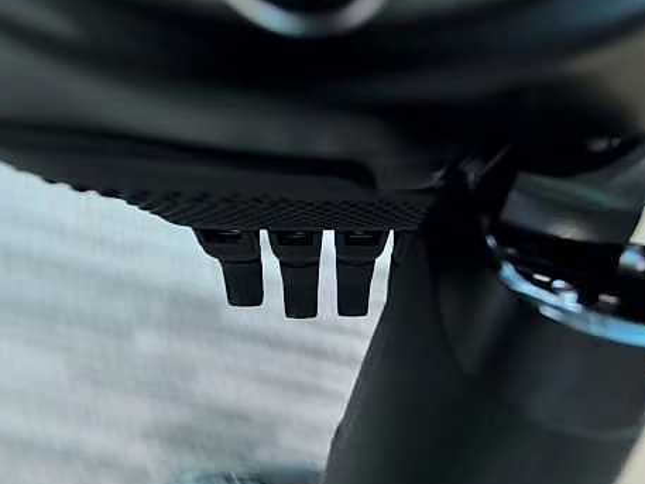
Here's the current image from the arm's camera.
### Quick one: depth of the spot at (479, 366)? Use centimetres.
6.2 cm from the camera.

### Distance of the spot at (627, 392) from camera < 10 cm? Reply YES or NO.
YES

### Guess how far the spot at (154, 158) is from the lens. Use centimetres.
Roughly 6.4 cm from the viewpoint.

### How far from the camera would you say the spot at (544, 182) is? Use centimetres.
Looks like 6.0 cm.

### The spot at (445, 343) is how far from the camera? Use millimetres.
65 mm or so.

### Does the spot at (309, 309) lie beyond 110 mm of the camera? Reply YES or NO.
YES

